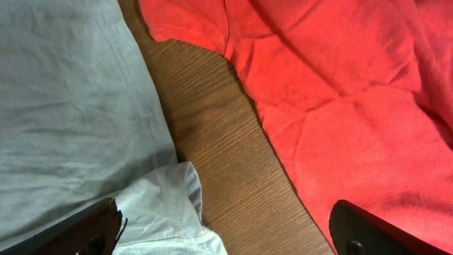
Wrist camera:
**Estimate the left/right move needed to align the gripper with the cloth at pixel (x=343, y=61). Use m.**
right 0.089 m

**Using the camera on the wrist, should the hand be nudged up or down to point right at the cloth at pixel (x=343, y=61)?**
up

